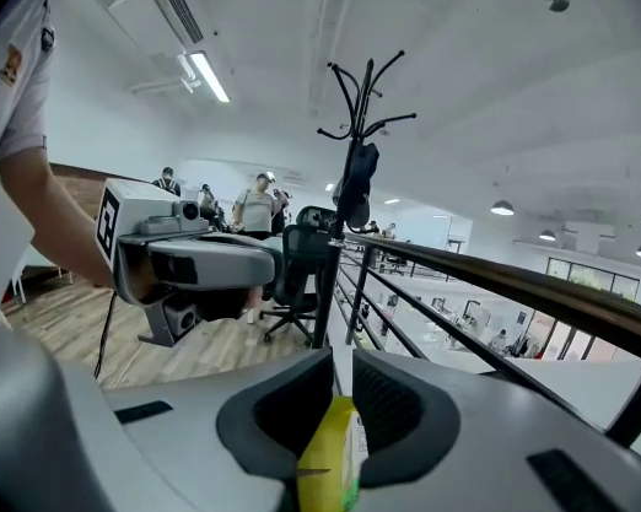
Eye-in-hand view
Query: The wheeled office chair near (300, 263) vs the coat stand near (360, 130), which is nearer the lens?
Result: The coat stand.
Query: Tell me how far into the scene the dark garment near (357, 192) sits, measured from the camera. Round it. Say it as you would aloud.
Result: Sixty centimetres.
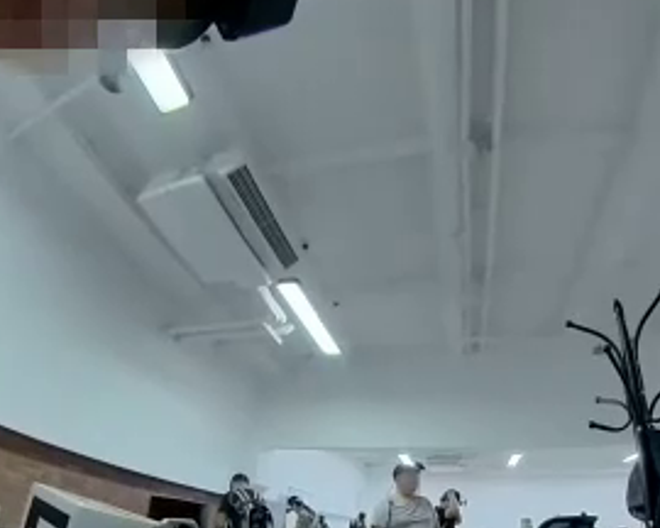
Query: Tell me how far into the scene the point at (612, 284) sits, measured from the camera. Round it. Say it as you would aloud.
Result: Three hundred fifty-seven centimetres.
